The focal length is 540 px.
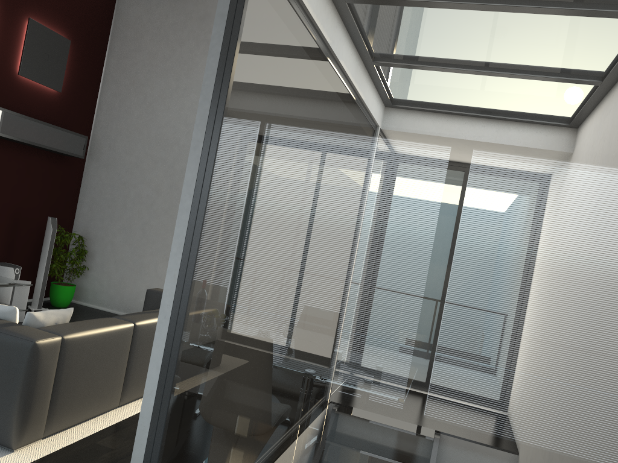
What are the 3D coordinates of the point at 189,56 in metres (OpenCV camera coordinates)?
(-1.61, -2.36, 7.21)

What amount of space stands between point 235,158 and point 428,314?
2.88 feet

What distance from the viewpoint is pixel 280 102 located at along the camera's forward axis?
1.93 m

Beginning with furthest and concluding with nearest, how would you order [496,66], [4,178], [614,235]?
[4,178] > [496,66] > [614,235]

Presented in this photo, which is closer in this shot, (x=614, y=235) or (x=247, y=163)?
(x=614, y=235)

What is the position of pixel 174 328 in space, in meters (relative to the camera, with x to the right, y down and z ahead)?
(-0.50, 0.36, 1.99)

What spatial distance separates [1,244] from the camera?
646 cm

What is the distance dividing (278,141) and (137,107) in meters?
6.08

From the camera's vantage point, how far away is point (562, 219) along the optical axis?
1649 mm

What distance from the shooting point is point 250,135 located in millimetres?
1954

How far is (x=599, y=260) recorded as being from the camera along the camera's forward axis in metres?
1.61

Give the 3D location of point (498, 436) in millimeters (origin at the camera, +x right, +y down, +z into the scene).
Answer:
(588, 637, 1665)

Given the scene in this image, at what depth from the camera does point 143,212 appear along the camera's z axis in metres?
7.27

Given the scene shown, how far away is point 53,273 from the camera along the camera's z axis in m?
6.93

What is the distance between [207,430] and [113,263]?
591 centimetres

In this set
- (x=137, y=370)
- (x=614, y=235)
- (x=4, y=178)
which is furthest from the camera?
(x=4, y=178)

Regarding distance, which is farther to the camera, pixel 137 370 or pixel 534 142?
pixel 137 370

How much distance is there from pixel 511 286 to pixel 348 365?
589 millimetres

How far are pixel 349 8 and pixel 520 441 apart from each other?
154 centimetres

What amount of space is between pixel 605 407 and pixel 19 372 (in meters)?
2.93

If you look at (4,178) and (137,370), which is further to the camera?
(4,178)

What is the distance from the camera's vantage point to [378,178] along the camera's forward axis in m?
1.81

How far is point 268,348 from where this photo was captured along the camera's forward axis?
1.89m
